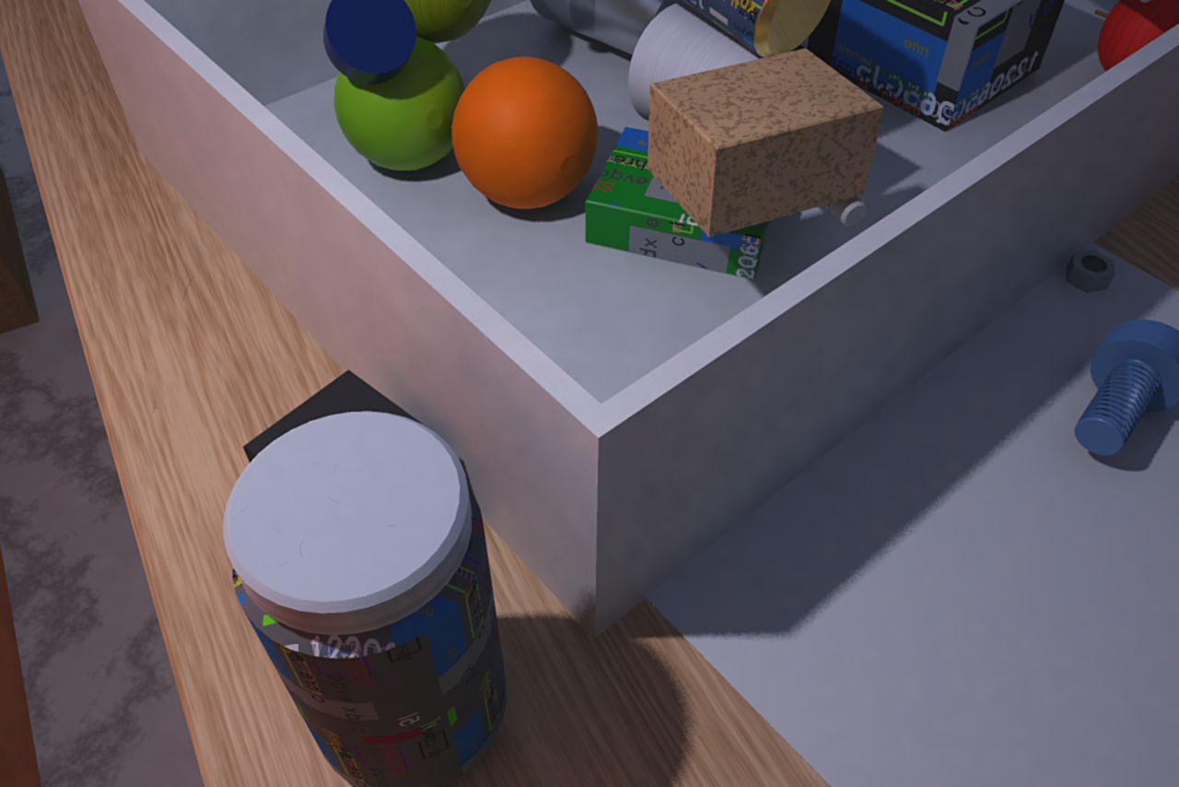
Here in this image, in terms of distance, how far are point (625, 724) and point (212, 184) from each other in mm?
316

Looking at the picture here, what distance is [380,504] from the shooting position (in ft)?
0.801

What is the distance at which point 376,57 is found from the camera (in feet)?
1.519

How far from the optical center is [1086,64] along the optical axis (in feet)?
2.021

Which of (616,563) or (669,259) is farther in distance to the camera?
(669,259)

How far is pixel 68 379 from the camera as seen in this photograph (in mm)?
1334

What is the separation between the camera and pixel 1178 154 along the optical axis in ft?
1.699

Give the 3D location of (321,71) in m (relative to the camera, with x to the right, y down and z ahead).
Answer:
(-0.165, -0.198, 0.593)

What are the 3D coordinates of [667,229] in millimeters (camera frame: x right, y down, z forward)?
(38, -81, 477)

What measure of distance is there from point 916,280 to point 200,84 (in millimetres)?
296

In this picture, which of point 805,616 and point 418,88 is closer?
point 805,616

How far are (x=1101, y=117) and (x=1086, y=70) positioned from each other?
0.258m

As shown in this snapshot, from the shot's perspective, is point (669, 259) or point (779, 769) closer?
point (779, 769)

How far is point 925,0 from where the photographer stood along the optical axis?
0.533 metres

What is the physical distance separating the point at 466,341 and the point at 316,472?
0.075m

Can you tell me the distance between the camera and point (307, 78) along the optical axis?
0.590 m

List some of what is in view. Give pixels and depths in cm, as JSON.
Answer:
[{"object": "cylinder", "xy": [369, 38], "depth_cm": 46.2}, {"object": "nut", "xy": [1090, 271], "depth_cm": 47.6}]

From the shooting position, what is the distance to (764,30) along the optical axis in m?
0.445
